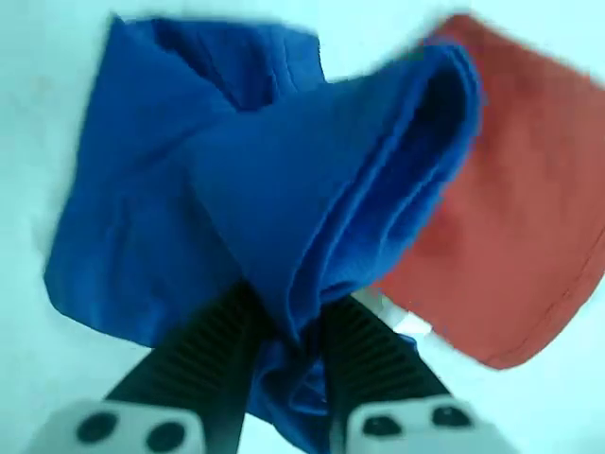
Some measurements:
1. I want to know how far the point at 196,83 is from the camera.
The point at 196,83 sits 8.2 inches from the camera.
2. I want to know how far the point at 255,99 is from the camera.
The point at 255,99 sits 8.3 inches from the camera.
3. I want to know how far the point at 463,24 is from the camera.
The point at 463,24 sits 9.0 inches from the camera.
4. I want to know how far the point at 302,73 is from the camera.
The point at 302,73 sits 8.6 inches from the camera.
5. I want to know how far the point at 43,265 is from the camera.
The point at 43,265 sits 9.2 inches from the camera.
6. I want to know how far the point at 86,153 is from the camera.
The point at 86,153 sits 8.8 inches from the camera.
7. How far off is the point at 586,145 from whoever took this picture?
The range from the camera to the point at 586,145 is 8.2 inches.
